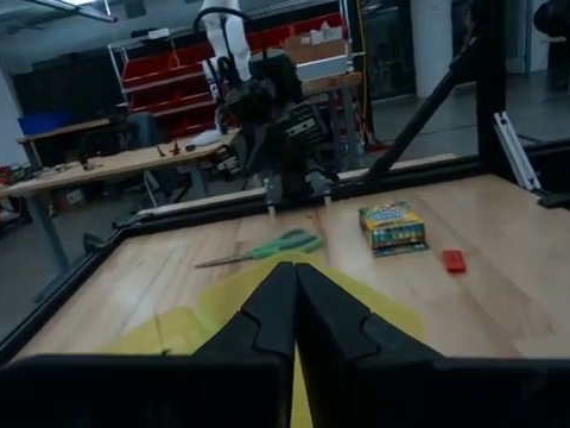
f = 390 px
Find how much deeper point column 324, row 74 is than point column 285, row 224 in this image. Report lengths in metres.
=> ~1.65 m
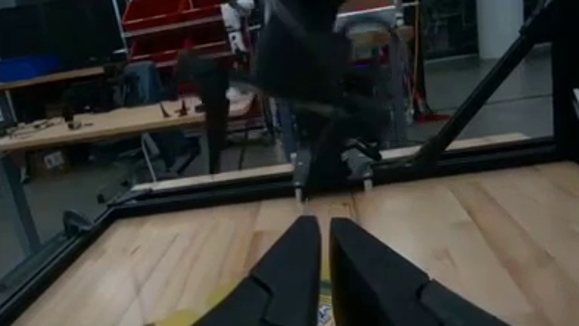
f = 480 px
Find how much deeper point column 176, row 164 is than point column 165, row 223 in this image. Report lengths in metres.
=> ~2.74 m
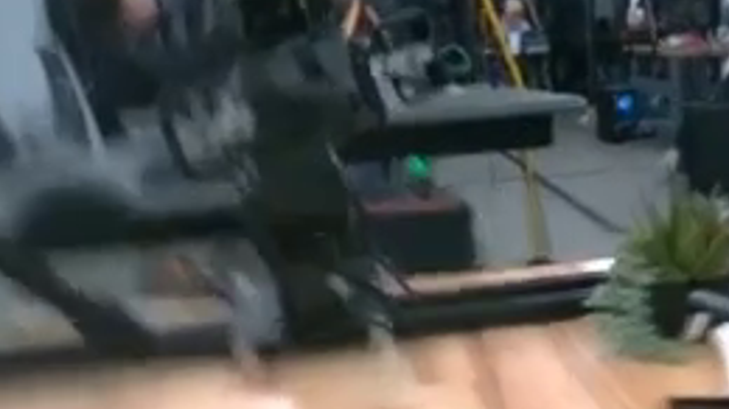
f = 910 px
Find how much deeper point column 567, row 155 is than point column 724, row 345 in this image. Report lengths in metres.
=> ~4.14 m
